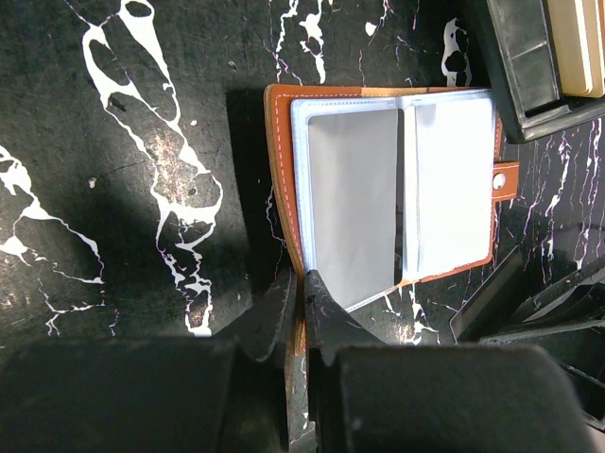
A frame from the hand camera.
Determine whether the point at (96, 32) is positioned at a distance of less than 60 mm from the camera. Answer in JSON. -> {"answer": false}
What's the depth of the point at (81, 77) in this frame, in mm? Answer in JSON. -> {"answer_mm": 112}
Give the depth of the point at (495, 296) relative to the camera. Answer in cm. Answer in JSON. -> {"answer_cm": 27.1}
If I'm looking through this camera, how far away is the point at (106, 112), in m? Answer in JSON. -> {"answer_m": 0.117}
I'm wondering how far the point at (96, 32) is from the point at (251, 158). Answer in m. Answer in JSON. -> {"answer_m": 0.064}
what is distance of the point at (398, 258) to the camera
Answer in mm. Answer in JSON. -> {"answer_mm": 183}
